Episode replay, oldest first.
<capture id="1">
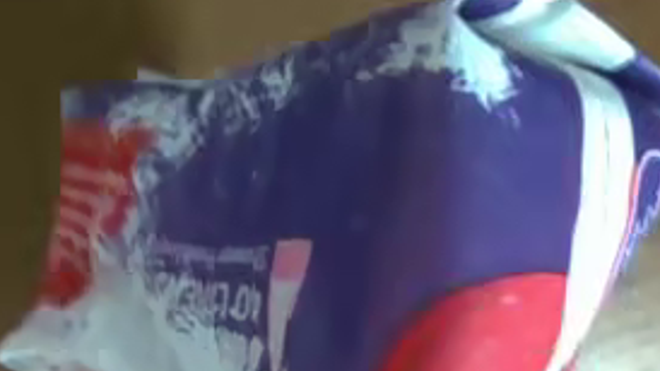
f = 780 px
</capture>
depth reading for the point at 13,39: 23.4 centimetres
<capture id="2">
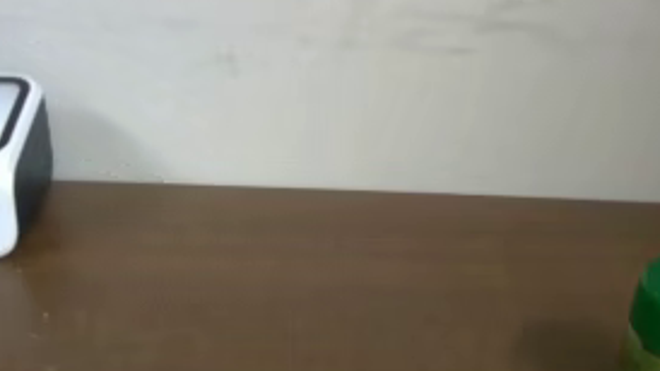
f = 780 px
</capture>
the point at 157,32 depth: 59.2 centimetres
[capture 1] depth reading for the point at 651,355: 26.8 centimetres
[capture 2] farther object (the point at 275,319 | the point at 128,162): The point at 128,162
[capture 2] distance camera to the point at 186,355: 41.8 centimetres
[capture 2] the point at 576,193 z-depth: 62.4 centimetres
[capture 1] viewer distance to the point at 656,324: 26.8 centimetres
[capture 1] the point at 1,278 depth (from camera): 23.6 centimetres
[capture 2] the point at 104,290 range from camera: 47.9 centimetres
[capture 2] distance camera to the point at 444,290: 48.7 centimetres
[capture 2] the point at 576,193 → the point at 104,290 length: 37.0 centimetres
